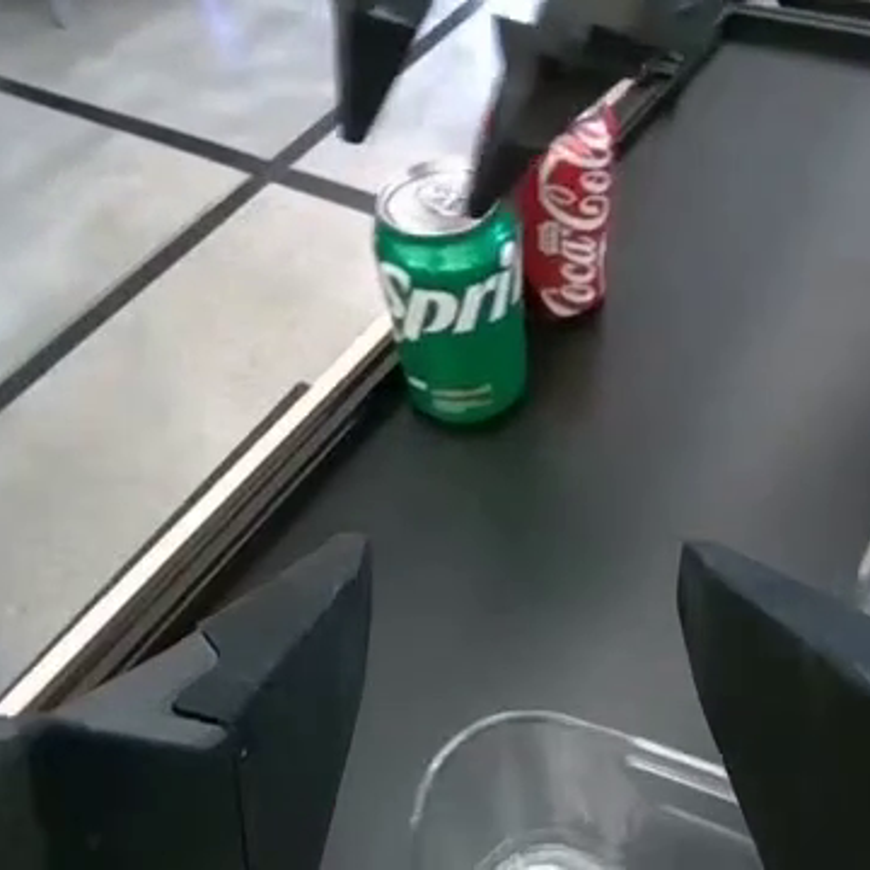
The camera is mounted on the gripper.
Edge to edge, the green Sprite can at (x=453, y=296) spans 7 cm.
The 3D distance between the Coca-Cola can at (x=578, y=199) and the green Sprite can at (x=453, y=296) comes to 10 cm.
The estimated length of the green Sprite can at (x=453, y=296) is 13 cm.
